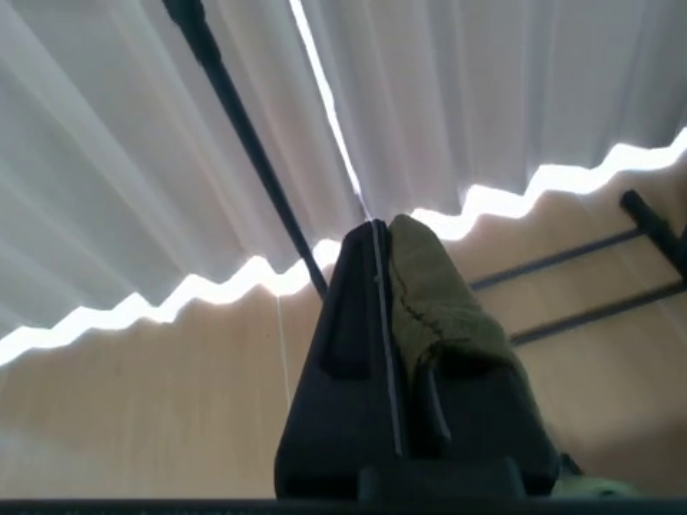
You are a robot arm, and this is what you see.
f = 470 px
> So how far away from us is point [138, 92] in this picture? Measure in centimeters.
80.9 cm
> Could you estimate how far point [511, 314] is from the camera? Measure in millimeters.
984 mm
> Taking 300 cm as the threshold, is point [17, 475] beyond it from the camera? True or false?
false
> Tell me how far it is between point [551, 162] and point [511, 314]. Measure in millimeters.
380 mm
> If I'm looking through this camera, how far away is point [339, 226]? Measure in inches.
43.3 in
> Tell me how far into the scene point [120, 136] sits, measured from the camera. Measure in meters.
0.865 m
